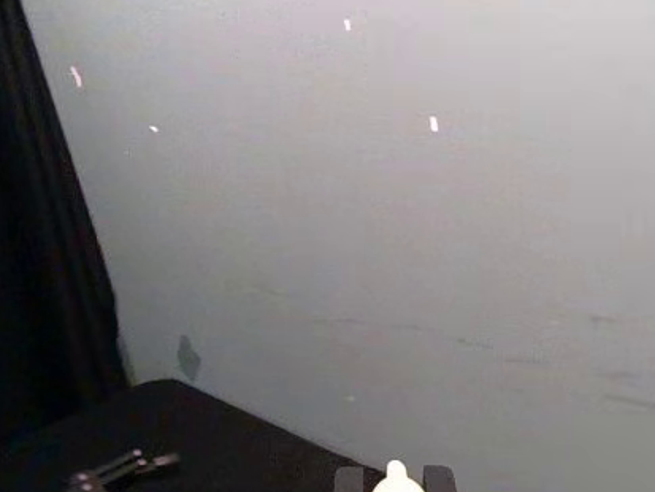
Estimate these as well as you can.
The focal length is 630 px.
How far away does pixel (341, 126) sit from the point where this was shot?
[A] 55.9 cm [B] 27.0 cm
[A] 55.9 cm

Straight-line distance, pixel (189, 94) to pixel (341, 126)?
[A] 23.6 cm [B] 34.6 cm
[A] 23.6 cm

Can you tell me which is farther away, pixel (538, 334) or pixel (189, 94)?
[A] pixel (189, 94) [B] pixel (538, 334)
[A] pixel (189, 94)

